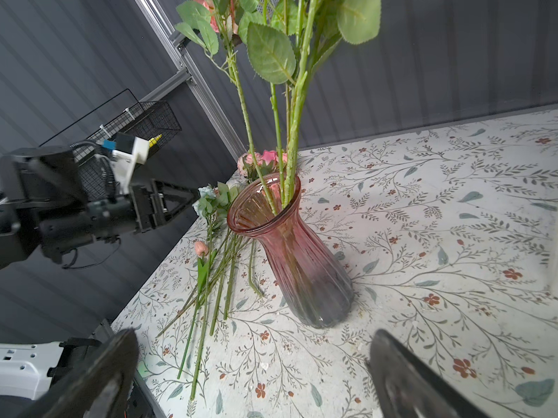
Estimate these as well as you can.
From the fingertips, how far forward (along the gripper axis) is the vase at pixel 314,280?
Approx. 17.3 centimetres.
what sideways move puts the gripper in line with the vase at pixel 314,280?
From here, 8.1 centimetres to the right.
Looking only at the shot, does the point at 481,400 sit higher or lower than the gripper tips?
In the shot, the point at 481,400 appears lower than the gripper tips.
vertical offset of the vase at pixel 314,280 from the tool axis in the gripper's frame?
It's 13.2 centimetres down.
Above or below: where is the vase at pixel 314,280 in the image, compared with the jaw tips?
The vase at pixel 314,280 appears above the jaw tips in the image.
